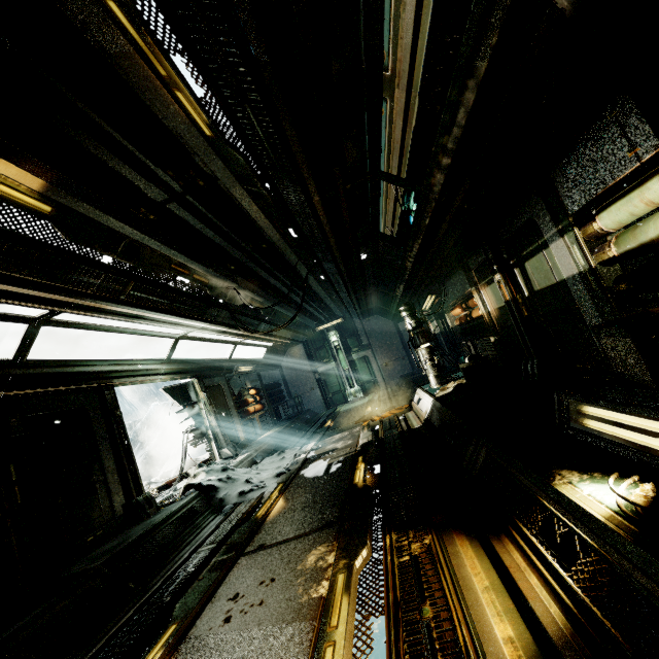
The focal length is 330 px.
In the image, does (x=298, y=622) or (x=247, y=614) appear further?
(x=247, y=614)

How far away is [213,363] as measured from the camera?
1102cm

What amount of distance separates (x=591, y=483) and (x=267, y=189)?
469 centimetres

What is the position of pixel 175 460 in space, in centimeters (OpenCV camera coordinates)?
(-949, 809, 2031)

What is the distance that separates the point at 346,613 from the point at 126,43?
4.69 metres

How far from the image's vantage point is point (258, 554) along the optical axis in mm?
4078

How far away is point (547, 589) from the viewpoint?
2.04 meters

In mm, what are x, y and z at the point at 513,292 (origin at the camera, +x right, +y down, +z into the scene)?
(3131, -623, 5613)

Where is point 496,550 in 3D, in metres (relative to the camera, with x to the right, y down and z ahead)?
(1.33, 1.75, 2.62)

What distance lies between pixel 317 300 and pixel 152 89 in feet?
33.7

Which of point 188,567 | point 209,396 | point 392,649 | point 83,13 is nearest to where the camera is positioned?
point 392,649

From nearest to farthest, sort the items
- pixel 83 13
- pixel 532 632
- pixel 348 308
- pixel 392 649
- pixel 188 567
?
pixel 532 632 → pixel 392 649 → pixel 83 13 → pixel 188 567 → pixel 348 308

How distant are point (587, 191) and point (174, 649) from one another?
19.3 ft

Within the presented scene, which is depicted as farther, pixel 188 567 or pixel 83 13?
pixel 188 567

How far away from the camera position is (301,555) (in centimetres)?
367

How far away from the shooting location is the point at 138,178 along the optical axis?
4.24 metres

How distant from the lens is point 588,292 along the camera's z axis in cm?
400

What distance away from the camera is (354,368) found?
60.6 ft

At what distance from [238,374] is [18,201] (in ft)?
35.1

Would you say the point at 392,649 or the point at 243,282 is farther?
the point at 243,282

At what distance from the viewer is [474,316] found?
8578mm

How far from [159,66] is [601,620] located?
15.4ft

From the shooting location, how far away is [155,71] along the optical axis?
2.81 meters
